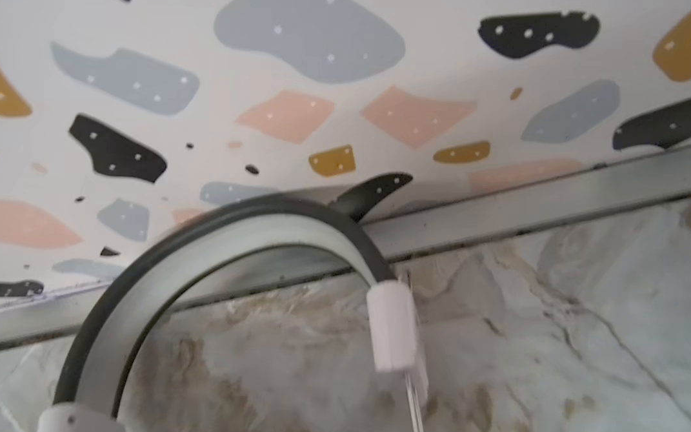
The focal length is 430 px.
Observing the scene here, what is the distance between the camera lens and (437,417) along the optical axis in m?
0.18

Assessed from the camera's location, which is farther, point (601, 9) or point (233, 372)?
point (233, 372)

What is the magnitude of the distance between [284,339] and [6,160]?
0.14 m

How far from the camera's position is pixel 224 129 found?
0.18m

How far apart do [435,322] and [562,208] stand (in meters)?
0.08

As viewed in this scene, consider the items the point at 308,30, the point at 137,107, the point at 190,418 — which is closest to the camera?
the point at 308,30

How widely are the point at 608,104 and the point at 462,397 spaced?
0.13m

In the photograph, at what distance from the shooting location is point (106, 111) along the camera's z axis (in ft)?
0.55

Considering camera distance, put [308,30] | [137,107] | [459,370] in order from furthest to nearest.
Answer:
[459,370], [137,107], [308,30]

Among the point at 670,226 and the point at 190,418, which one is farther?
the point at 190,418

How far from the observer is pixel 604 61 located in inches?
6.62

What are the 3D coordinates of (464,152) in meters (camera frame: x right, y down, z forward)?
(0.056, -0.027, 0.207)

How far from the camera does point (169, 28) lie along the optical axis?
14.1 cm

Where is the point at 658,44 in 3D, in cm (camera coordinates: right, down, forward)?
(11.2, -5.6, 16.4)

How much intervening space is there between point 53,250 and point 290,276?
0.460 ft

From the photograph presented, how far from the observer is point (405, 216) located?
9.24 inches

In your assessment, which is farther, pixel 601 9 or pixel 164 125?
pixel 164 125

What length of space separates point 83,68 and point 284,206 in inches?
3.77

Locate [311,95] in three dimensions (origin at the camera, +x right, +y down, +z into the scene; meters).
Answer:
(-0.013, -0.041, 0.170)

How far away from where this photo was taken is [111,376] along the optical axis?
21.0cm

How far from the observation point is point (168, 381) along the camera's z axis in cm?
22.6

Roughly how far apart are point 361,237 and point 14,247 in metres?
0.20

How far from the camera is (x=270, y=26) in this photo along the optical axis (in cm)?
14.4
